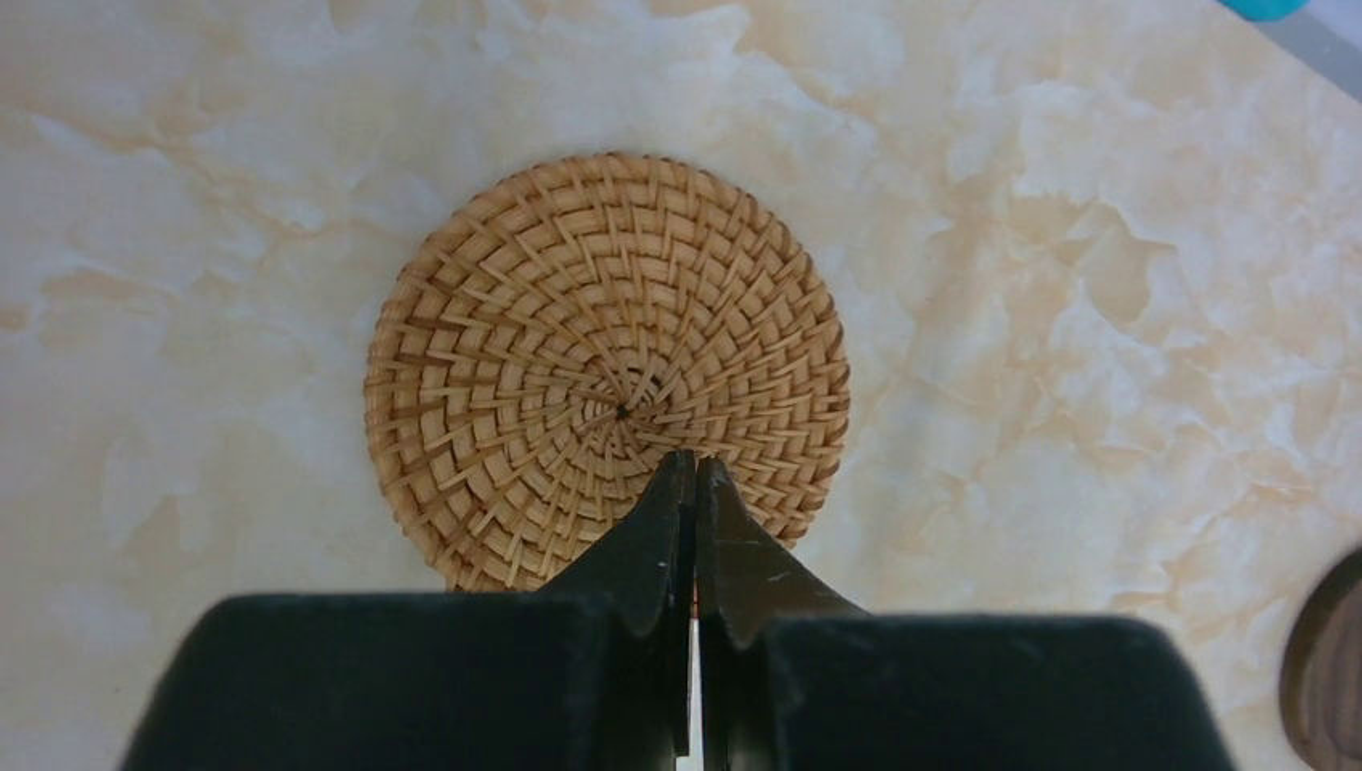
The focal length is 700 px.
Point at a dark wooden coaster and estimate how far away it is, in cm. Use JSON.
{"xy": [1321, 662], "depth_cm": 23.5}
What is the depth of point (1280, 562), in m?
0.233
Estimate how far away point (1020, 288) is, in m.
0.186
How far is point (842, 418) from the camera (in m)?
0.169
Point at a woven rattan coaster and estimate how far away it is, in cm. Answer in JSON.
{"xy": [607, 333], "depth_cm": 14.7}
